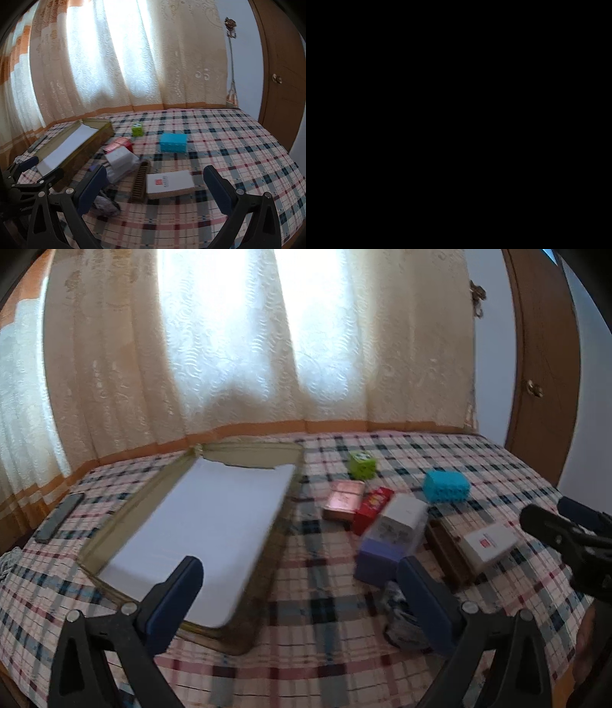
Depth-wise, which is further back, the green cube at (137, 129) or the plaid-covered bed at (239, 145)? -> The green cube
Depth-wise, which is further back, the surface at (78, 130) or the brown comb-like rack at (139, 182)? -> The surface at (78, 130)
Depth-wise, which is further back, the surface at (148, 138) or the blue box at (173, 143)? -> The surface at (148, 138)
Depth-wise, which is further back, the surface at (207, 130) or the surface at (242, 67)? -> The surface at (242, 67)
Depth-wise, which is further back, the surface at (118, 203) or the surface at (192, 62)? -> The surface at (192, 62)
Is the surface at (126, 81) out past 0.64 m from the camera? True or false? -> False
